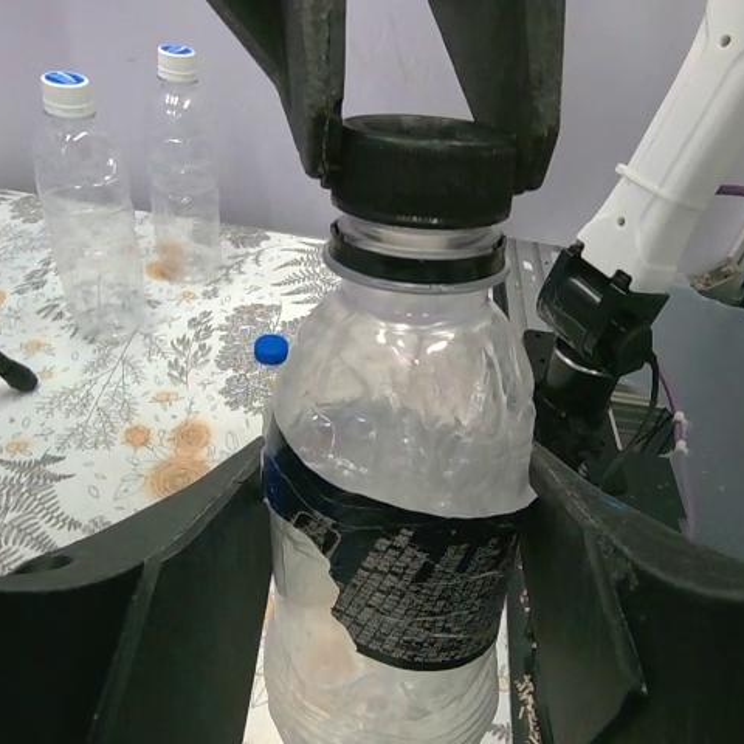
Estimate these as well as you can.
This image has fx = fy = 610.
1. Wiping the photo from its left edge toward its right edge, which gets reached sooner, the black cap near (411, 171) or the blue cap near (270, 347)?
The blue cap.
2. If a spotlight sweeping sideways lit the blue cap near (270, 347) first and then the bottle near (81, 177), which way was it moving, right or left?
Left.
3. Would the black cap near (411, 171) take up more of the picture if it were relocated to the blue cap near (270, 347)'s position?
No.
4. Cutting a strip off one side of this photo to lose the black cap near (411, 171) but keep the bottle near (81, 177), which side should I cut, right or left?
Right.
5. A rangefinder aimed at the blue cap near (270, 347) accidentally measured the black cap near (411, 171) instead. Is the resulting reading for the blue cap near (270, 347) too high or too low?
Too low.
